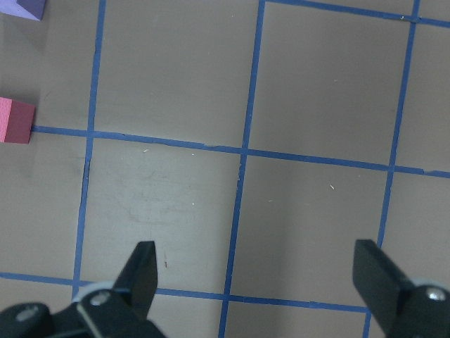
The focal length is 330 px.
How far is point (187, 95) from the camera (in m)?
0.51
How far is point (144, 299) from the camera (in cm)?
12.4
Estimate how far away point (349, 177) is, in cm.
52.8
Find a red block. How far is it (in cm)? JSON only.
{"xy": [16, 121], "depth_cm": 46.7}
